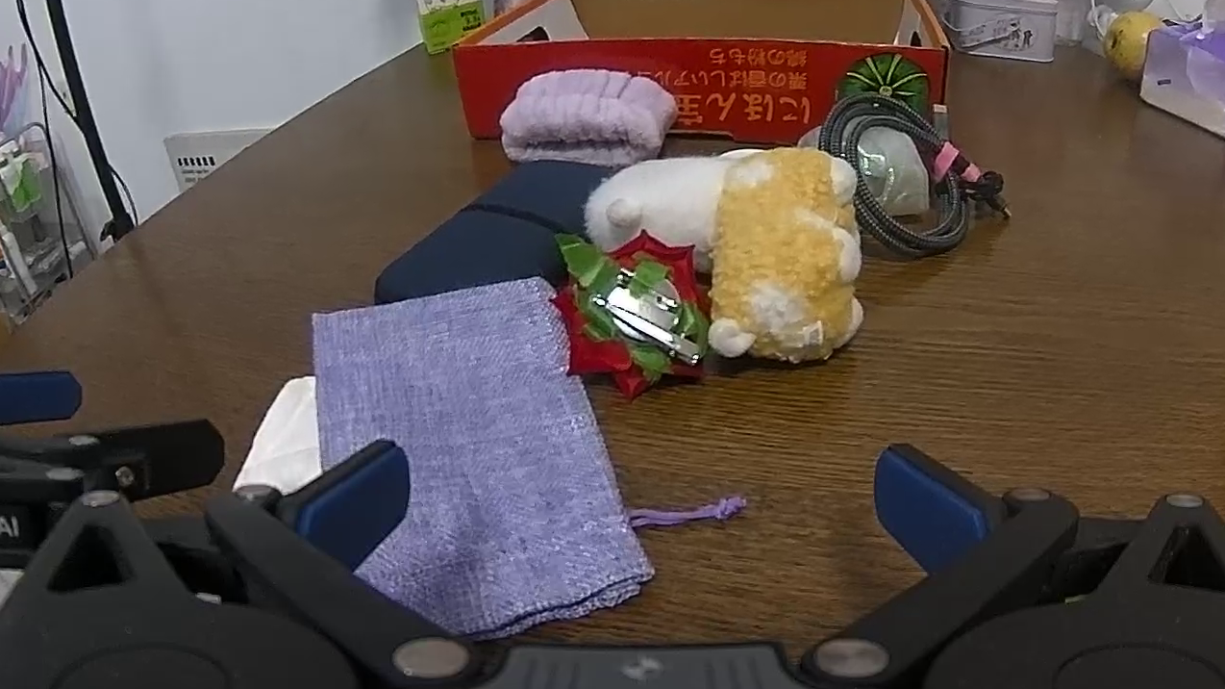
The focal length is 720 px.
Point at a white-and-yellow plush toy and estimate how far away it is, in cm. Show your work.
Location: (784, 239)
Endpoints: (712, 251), (860, 258)
Apparent span = √((860 − 712)² + (258 − 251)²) = 148 px
Physical span ≈ 5.6 cm
Depth = focal length × physical span / apparent span = 720 × 5.6 / 148 = 27.2 cm
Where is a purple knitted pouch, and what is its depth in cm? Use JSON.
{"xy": [516, 534], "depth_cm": 20.4}
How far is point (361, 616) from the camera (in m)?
0.061
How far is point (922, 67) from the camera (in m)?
0.395
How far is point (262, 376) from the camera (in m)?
0.291
